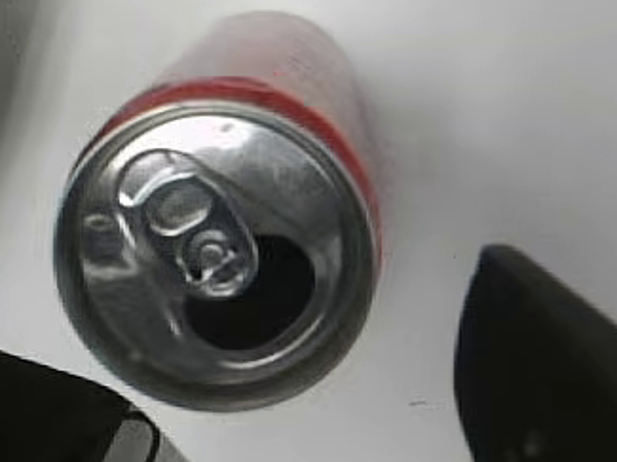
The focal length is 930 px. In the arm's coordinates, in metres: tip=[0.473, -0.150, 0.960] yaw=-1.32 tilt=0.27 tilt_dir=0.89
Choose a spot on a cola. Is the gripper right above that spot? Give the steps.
Cola: pixel (223, 246)
Going straight down, the gripper lands at: (234, 249)
Offset right in the picture ≈ -0.002 m
Offset up in the picture ≈ 0.000 m
Picture right, in the arm's axes = (cos(yaw), sin(yaw)) = (cos(-1.32), sin(-1.32)) = (0.248, -0.969)
Picture up, in the arm's axes = (-sin(yaw), cos(yaw)) = (0.969, 0.248)
Move = offset right · picture right + offset up · picture up = -0.002 · (0.248, -0.969) + 0.000 · (0.969, 0.248) = (0.000, 0.002) m
Goal = tip + move = (0.473, -0.150) + (0.000, 0.002) = (0.473, -0.148) m
Length of the move = √(0.000² + 0.002²) = 0.002 m
Lined up (within 0.02 m)? 0.002 < 0.02, so yes
